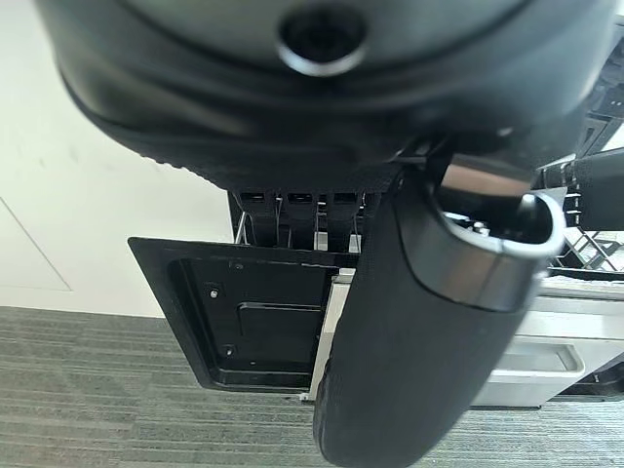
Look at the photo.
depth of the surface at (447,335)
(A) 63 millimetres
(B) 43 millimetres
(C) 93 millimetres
(A) 63 millimetres
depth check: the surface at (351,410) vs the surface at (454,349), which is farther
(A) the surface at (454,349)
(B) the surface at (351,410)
(B) the surface at (351,410)
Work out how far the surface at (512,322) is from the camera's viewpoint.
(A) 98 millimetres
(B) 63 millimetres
(B) 63 millimetres
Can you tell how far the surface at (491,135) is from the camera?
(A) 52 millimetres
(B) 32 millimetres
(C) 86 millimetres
(A) 52 millimetres
